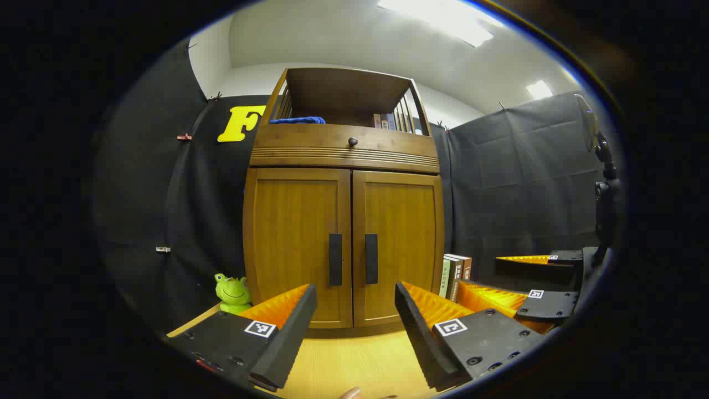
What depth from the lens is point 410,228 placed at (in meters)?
0.441

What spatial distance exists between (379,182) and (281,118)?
523 millimetres

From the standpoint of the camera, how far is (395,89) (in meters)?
0.650

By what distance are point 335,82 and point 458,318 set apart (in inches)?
34.57

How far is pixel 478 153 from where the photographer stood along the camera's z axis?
0.973 meters

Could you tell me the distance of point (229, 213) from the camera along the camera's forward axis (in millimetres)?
707

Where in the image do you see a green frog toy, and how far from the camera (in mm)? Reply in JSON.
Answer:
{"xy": [232, 292], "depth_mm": 392}

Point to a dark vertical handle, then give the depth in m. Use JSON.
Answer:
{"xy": [334, 258], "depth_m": 0.371}

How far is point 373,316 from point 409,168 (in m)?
0.475

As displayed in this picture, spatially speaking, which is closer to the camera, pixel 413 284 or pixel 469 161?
pixel 413 284

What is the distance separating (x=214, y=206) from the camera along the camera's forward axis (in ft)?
2.214

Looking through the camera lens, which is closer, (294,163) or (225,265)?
(294,163)

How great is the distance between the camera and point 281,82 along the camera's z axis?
474 millimetres

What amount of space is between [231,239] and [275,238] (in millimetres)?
527

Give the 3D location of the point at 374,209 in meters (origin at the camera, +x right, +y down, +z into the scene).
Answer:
(0.052, 0.020, 0.430)

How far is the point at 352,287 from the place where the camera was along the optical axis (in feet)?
1.314

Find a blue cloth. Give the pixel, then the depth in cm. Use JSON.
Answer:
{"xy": [299, 119], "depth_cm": 47.5}

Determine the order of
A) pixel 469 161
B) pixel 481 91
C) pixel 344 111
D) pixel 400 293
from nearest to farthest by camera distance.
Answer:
pixel 400 293, pixel 344 111, pixel 469 161, pixel 481 91

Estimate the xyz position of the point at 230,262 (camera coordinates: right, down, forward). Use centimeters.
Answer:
(-60.7, 34.1, 67.1)

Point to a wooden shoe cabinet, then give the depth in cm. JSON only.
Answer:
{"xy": [343, 166], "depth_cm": 43.0}

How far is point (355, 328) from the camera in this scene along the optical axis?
402mm

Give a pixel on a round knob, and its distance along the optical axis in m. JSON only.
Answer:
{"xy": [352, 141], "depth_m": 0.426}
